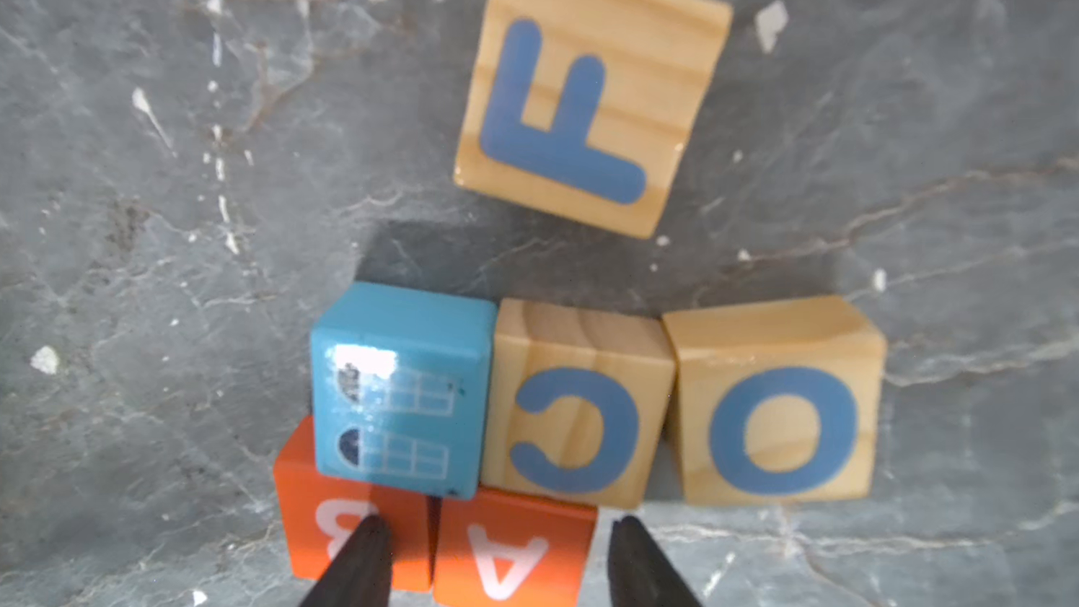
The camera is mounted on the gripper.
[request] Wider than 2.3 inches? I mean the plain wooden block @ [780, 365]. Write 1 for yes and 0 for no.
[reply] 0
